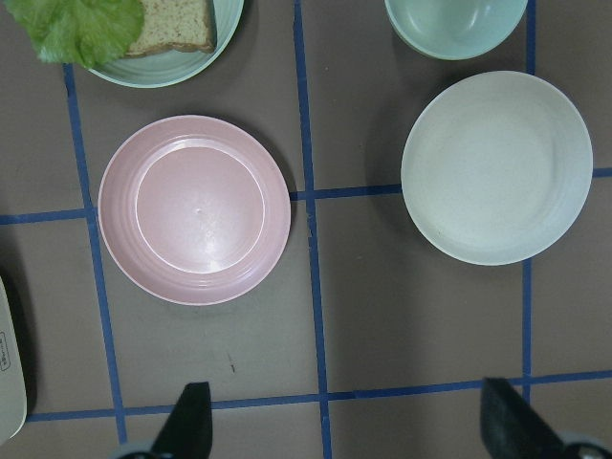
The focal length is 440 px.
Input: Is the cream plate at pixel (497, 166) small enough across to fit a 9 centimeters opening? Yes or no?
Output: No
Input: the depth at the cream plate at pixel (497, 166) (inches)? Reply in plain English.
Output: From the lens, the cream plate at pixel (497, 166) is about 19.0 inches away.
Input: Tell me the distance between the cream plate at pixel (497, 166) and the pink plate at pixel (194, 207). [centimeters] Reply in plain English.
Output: distance from the cream plate at pixel (497, 166) to the pink plate at pixel (194, 207) is roughly 33.5 centimeters
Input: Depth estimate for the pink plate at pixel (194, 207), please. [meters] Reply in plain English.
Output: The range from the camera to the pink plate at pixel (194, 207) is 0.491 meters.
